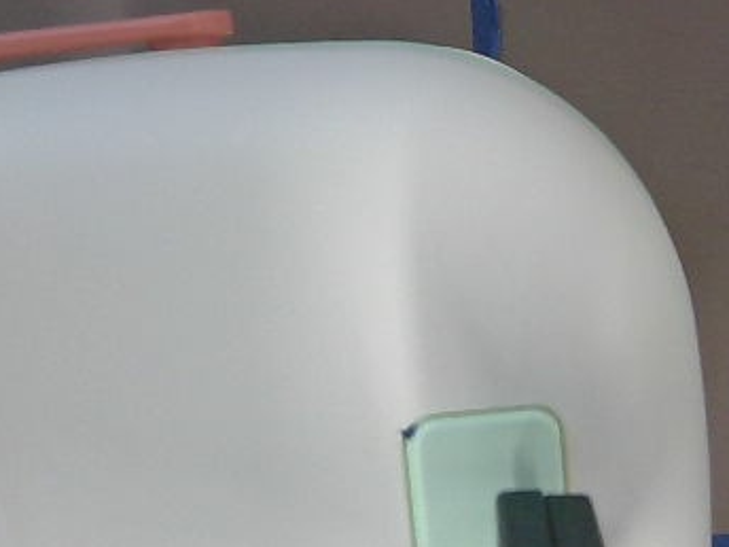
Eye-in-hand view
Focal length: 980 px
Judging from the image, how far is the point at (331, 374) from the point at (564, 253)?
A) 246 mm
B) 115 mm
C) 526 mm
D) 54 mm
D
Distance of the point at (384, 505) from the lens?
A) 205 mm
B) 383 mm
A
I'd like the distance from the camera to the point at (242, 208).
A) 206 mm
B) 391 mm
C) 109 mm
A
State how much farther from the camera the point at (429, 7) is than the point at (94, 520).
A) 113 mm
B) 58 mm
A
Quick one: depth of the point at (564, 253)?
A) 282 mm
B) 195 mm
B
quick q: the point at (596, 109) farther from cam than the point at (331, 374)?
A) Yes
B) No
A
